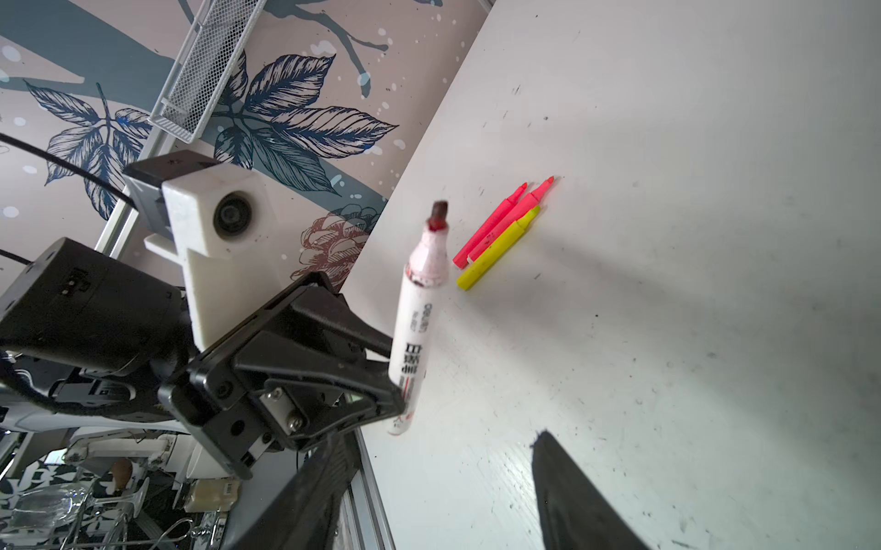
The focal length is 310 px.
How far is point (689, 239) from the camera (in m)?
0.211
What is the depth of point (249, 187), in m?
0.136
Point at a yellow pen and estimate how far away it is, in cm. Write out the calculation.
Location: (518, 228)
Endpoints: (460, 287), (539, 205)
Size in pixels = √((539 − 460)² + (287 − 205)²) = 114 px
Actual size ≈ 11.8 cm
Depth = focal length × actual size / size in pixels = 310 × 11.8 / 114 = 32.1 cm
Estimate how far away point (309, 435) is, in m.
0.158
